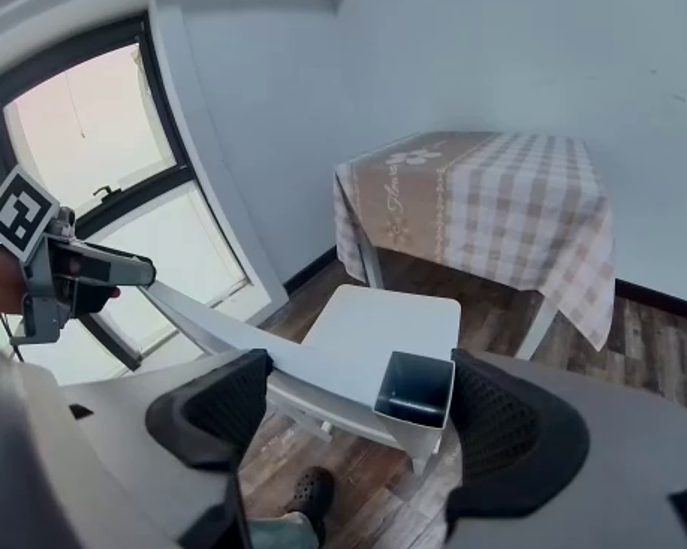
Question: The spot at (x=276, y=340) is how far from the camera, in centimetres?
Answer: 11.0cm from the camera.

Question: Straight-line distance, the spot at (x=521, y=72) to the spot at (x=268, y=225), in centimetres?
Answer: It comes to 139.6cm.

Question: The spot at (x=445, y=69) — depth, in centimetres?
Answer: Depth: 75.0cm.

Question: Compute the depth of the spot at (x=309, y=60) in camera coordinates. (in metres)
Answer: That's 0.912m.

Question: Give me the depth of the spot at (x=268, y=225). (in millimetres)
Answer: It's roughly 1157mm from the lens.

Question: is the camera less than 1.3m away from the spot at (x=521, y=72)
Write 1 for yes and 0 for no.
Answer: 1

